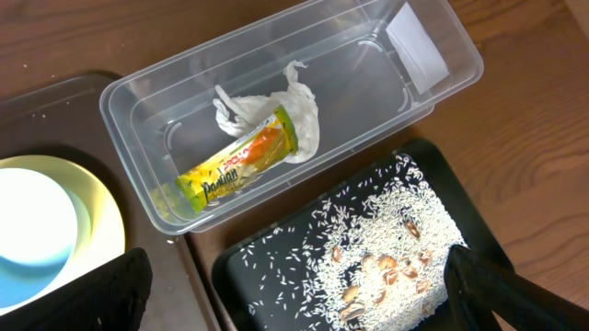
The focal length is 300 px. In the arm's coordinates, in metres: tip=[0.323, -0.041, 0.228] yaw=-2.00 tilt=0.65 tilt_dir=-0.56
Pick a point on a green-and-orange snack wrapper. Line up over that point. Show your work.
Green-and-orange snack wrapper: at (234, 166)
Where the gripper would land: (272, 242)
Offset right in the picture ≈ -0.042 m
Offset up in the picture ≈ 0.077 m
Picture right, in the arm's axes = (cos(yaw), sin(yaw)) = (cos(-2.00), sin(-2.00)) = (-0.416, -0.909)
Picture up, in the arm's axes = (-sin(yaw), cos(yaw)) = (0.909, -0.416)
Move = offset right × picture right + offset up × picture up = -0.042 × (-0.416, -0.909) + 0.077 × (0.909, -0.416) = (0.087, 0.006) m
Goal = tip + move = (0.323, -0.041) + (0.087, 0.006) = (0.410, -0.035) m
Length of the move = √(0.087² + 0.006²) = 0.087 m
Lined up already (within 0.02 m)? 0.087 ≥ 0.02, so no
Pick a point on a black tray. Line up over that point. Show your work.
Black tray: at (236, 283)
Where the gripper would land: (272, 242)
Offset right in the picture ≈ -0.038 m
Offset up in the picture ≈ -0.043 m
Picture right, in the arm's axes = (cos(yaw), sin(yaw)) = (cos(-2.00), sin(-2.00)) = (-0.416, -0.909)
Picture up, in the arm's axes = (-sin(yaw), cos(yaw)) = (0.909, -0.416)
Move = offset right × picture right + offset up × picture up = -0.038 × (-0.416, -0.909) + (-0.043) × (0.909, -0.416) = (-0.023, 0.052) m
Goal = tip + move = (0.323, -0.041) + (-0.023, 0.052) = (0.300, 0.011) m
Length of the move = √((-0.023)² + 0.052²) = 0.057 m
Lined up already (within 0.02 m)? 0.057 ≥ 0.02, so no
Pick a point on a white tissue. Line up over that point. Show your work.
White tissue: at (254, 107)
Where the gripper would land: (272, 242)
Offset right in the picture ≈ -0.023 m
Offset up in the picture ≈ 0.141 m
Picture right, in the arm's axes = (cos(yaw), sin(yaw)) = (cos(-2.00), sin(-2.00)) = (-0.416, -0.909)
Picture up, in the arm's axes = (-sin(yaw), cos(yaw)) = (0.909, -0.416)
Move = offset right × picture right + offset up × picture up = -0.023 × (-0.416, -0.909) + 0.141 × (0.909, -0.416) = (0.138, -0.038) m
Goal = tip + move = (0.323, -0.041) + (0.138, -0.038) = (0.461, -0.079) m
Length of the move = √(0.138² + (-0.038)²) = 0.143 m
Lined up already (within 0.02 m)? 0.143 ≥ 0.02, so no
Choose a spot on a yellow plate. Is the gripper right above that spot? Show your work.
Yellow plate: at (76, 179)
Where the gripper would land: (272, 242)
Offset right in the picture ≈ -0.198 m
Offset up in the picture ≈ 0.061 m
Picture right, in the arm's axes = (cos(yaw), sin(yaw)) = (cos(-2.00), sin(-2.00)) = (-0.416, -0.909)
Picture up, in the arm's axes = (-sin(yaw), cos(yaw)) = (0.909, -0.416)
Move = offset right × picture right + offset up × picture up = -0.198 × (-0.416, -0.909) + 0.061 × (0.909, -0.416) = (0.138, 0.155) m
Goal = tip + move = (0.323, -0.041) + (0.138, 0.155) = (0.461, 0.114) m
Length of the move = √(0.138² + 0.155²) = 0.208 m
Lined up (within 0.02 m)? 0.208 ≥ 0.02, so no
